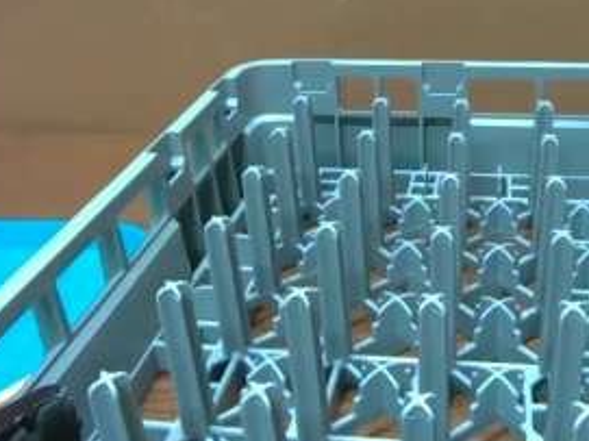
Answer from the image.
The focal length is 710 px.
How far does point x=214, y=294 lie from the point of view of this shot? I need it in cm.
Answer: It's roughly 37.5 cm from the lens.
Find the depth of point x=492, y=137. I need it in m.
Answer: Looks like 0.486 m.
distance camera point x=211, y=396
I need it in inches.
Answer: It's about 14.1 in away.
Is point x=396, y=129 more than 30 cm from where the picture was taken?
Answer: yep
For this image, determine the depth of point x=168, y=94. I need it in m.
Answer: Close to 0.666 m.
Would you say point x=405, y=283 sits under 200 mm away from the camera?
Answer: nope
